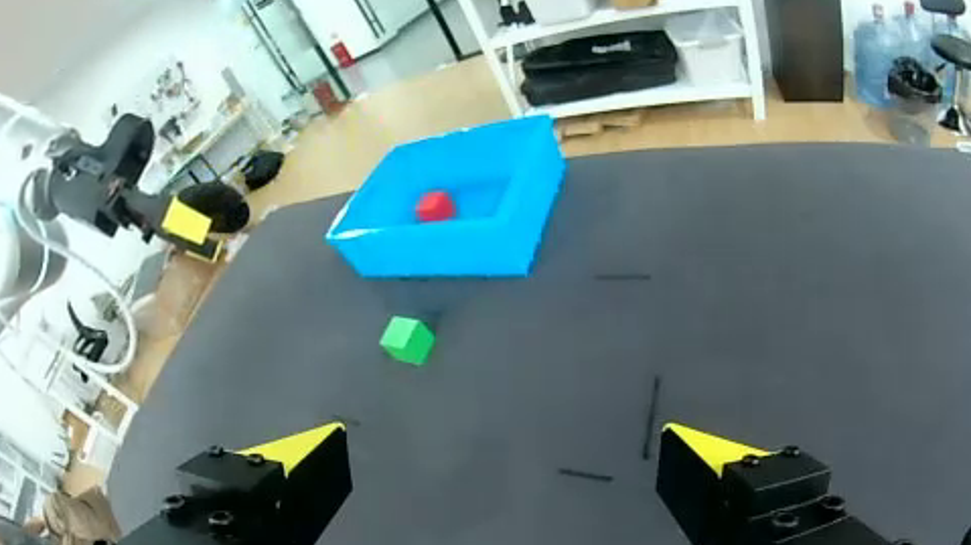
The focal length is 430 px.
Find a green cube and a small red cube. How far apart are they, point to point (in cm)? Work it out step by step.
Green cube: pixel (408, 339), depth ≈ 35.4 cm
Small red cube: pixel (434, 205), depth ≈ 46.4 cm
Offset across the image ≈ 13.4 cm
Depth offset = 46.4 − 35.4 = 11.0 cm
Straight-line distance = √(offset across the image² + depth offset²) = √(13.4² + 11.0²) = 17.3 cm
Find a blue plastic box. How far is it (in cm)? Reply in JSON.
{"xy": [497, 167], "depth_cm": 49.1}
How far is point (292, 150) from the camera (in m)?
3.69
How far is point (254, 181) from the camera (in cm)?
323.2
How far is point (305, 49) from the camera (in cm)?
367.5
